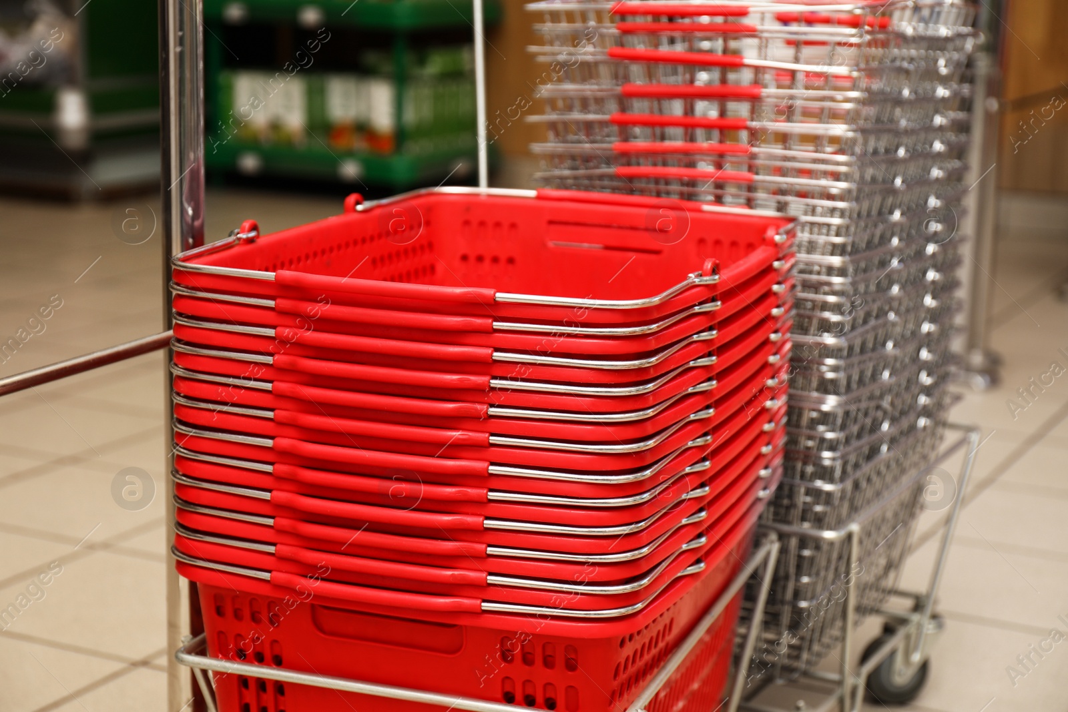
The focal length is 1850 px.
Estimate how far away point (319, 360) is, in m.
1.213
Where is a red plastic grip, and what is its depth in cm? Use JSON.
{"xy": [384, 287], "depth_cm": 118.5}
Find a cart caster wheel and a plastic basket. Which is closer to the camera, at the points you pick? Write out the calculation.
Cart caster wheel: at (892, 678), depth: about 170.6 cm
Plastic basket: at (499, 257), depth: about 153.2 cm
Comparison: 153.2 < 170.6
Closer: plastic basket
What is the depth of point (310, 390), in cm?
120.9
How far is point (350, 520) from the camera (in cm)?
123.4
